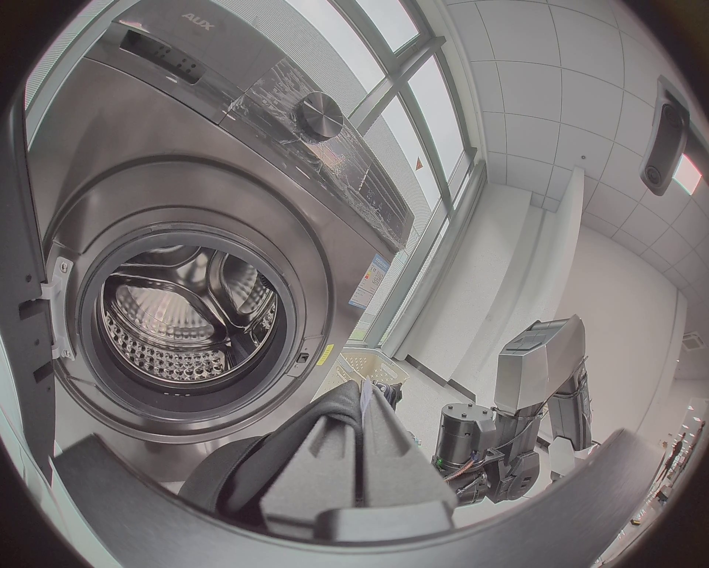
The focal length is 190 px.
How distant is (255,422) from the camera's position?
0.322 m

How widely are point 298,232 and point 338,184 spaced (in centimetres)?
8.5

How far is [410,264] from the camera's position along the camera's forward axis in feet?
6.806

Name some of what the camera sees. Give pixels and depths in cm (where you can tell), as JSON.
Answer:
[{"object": "dark cloth", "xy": [288, 444]}, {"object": "bare steel drum", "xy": [184, 311], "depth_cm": 40.7}]

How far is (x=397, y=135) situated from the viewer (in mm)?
1180

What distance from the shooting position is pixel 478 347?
77.64 inches

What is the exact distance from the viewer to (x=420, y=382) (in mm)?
1897

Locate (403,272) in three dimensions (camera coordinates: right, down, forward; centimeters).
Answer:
(54.9, -12.5, 209.3)

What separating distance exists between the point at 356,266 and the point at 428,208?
195.2 centimetres

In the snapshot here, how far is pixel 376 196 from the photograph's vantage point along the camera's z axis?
0.981 feet

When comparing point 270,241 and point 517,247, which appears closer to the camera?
point 270,241

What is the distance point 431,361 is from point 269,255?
7.748 ft

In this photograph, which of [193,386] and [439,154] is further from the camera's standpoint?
[439,154]

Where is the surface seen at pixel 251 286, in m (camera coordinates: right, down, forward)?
(-0.315, 0.006, 0.545)

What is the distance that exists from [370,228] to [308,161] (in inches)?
6.09

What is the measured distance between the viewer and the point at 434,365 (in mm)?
2098

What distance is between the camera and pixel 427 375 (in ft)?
6.863

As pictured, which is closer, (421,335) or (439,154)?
(439,154)
